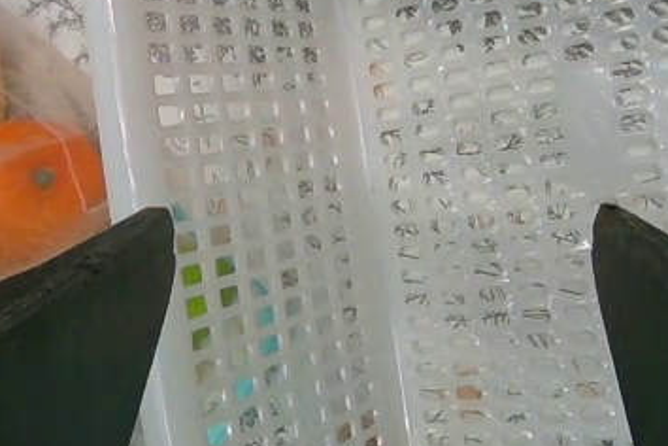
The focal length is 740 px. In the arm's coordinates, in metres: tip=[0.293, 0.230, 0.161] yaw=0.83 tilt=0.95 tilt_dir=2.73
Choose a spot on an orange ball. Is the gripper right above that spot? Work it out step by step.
Orange ball: pixel (21, 193)
Spot straight below the gripper: (545, 184)
Offset right in the image ≈ -0.212 m
Offset up in the image ≈ -0.007 m
Image right, in the arm's axes = (cos(yaw), sin(yaw)) = (cos(0.83), sin(0.83)) = (0.675, 0.738)
Image up, in the arm's axes = (-sin(yaw), cos(yaw)) = (-0.738, 0.675)
Move = offset right × image right + offset up × image up = -0.212 × (0.675, 0.738) + (-0.007) × (-0.738, 0.675) = (-0.138, -0.161) m
New position = tip + move = (0.293, 0.230) + (-0.138, -0.161) = (0.155, 0.069) m
Length of the move = √((-0.138)² + (-0.161)²) = 0.212 m
Lined up (within 0.02 m)? 0.212 ≥ 0.02, so no
